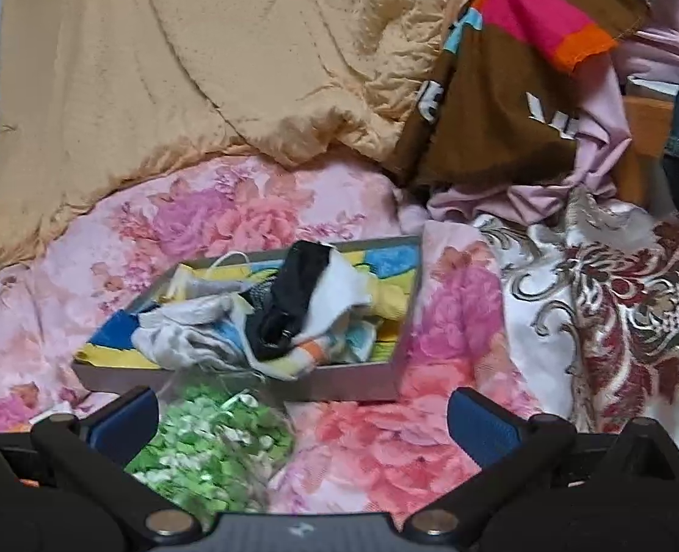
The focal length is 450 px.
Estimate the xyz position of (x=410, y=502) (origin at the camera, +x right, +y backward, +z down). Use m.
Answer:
(0.047, -0.256, 0.141)

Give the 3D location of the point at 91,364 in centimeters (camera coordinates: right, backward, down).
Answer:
(-26.8, -43.5, 9.7)

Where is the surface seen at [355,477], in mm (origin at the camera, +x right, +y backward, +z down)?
(12, -271, 129)

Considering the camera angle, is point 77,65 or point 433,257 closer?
point 433,257

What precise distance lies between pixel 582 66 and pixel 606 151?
92 mm

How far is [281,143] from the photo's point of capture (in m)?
0.680

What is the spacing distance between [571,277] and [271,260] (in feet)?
1.333

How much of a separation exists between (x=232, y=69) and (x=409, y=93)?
0.384m

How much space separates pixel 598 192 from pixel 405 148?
0.265m

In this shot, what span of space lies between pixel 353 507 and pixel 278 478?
0.057 meters

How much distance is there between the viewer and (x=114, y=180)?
0.752m

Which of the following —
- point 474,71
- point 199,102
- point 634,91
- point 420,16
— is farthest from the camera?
point 199,102

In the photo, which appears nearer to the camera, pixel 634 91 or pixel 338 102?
pixel 634 91

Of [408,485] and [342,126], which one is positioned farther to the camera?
[342,126]

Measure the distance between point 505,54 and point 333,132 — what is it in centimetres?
31.3

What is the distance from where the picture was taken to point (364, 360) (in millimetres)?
365

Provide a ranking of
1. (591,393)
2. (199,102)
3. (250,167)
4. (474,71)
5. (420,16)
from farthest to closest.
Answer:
(199,102)
(250,167)
(420,16)
(474,71)
(591,393)

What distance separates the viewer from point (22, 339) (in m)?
0.523

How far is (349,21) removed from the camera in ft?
2.664

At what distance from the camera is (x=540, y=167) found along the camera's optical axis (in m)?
0.418

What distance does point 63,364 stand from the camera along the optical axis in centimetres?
48.0

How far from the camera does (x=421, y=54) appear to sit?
2.101ft

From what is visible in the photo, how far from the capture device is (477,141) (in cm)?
47.2
